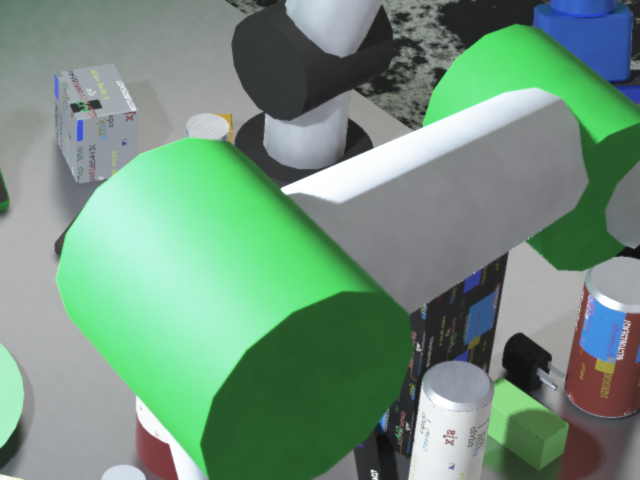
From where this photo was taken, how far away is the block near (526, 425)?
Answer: Its depth is about 172 centimetres.
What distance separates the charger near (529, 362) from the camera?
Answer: Depth: 178 centimetres.
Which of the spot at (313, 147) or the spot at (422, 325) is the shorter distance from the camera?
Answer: The spot at (422, 325) is closest.
